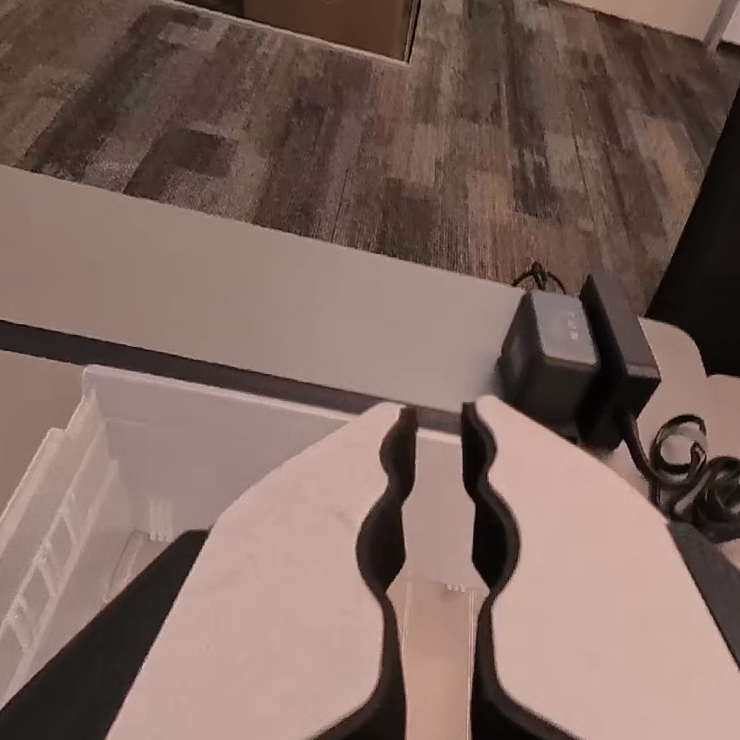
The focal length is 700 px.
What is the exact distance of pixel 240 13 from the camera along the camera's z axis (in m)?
2.77

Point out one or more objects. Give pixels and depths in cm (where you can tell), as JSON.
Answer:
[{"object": "coiled black cord", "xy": [725, 477]}, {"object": "black power adapter", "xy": [554, 342], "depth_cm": 44.0}, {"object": "bin", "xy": [116, 433], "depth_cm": 31.9}]

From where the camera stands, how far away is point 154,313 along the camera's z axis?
485 millimetres

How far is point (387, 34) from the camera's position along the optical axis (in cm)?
265.5

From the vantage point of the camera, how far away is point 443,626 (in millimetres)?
349

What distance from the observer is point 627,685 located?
2.65 inches

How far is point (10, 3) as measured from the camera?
246.0 centimetres

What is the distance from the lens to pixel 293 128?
2225 mm

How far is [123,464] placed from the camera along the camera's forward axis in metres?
0.33
